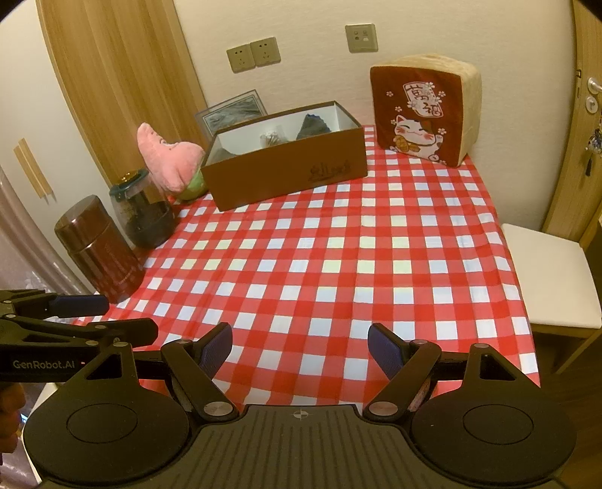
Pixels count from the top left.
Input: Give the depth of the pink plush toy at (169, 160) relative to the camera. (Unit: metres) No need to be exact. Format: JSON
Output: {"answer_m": 0.60}
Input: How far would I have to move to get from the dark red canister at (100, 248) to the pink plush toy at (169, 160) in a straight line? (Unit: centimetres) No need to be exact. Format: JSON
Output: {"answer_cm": 29}
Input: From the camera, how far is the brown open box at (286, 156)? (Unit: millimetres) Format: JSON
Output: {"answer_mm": 539}
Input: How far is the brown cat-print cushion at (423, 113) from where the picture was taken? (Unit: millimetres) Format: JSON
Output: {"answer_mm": 516}
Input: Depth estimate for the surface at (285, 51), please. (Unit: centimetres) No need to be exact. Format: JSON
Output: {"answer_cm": 69}
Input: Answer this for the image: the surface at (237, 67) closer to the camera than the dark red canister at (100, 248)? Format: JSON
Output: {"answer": false}
